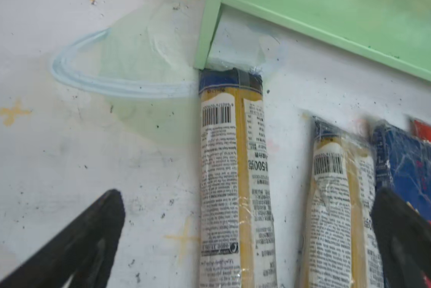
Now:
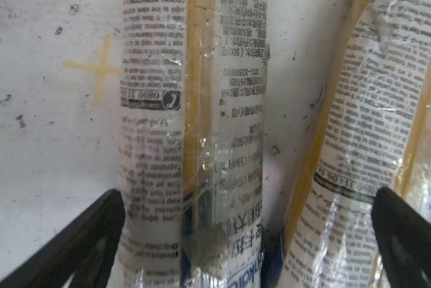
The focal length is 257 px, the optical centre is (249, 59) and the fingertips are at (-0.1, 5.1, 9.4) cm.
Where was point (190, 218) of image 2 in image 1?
out of view
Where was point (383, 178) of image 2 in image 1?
out of view
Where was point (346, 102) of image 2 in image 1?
[316, 242]
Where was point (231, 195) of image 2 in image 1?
out of view
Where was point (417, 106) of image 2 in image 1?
[351, 241]
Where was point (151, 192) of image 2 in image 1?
out of view
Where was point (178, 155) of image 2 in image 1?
[239, 281]
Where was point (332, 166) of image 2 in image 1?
[315, 284]
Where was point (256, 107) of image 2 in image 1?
[271, 250]
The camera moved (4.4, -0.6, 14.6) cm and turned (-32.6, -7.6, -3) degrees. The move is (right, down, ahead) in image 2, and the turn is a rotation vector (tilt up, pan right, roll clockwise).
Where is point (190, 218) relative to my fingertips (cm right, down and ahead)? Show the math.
In image 1: out of view, so can't triangulate
Depth by eye ≈ 10.0 cm
Right of the camera ≈ -2.3 cm
Down from the camera ≈ 5.8 cm
Offset = (right, down, depth) − fingertips = (-2.3, 5.8, 10.0) − (-0.1, 5.1, 9.4) = (-2.2, 0.7, 0.6) cm
Between the fingers? maybe
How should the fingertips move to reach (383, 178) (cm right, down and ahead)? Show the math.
In image 1: out of view, so can't triangulate
Depth by eye ≈ 11.3 cm
Right of the camera ≈ 5.9 cm
Down from the camera ≈ 4.9 cm
Offset = (right, down, depth) − fingertips = (5.9, 4.9, 11.3) − (-0.1, 5.1, 9.4) = (6.0, -0.2, 1.9) cm
Between the fingers? no
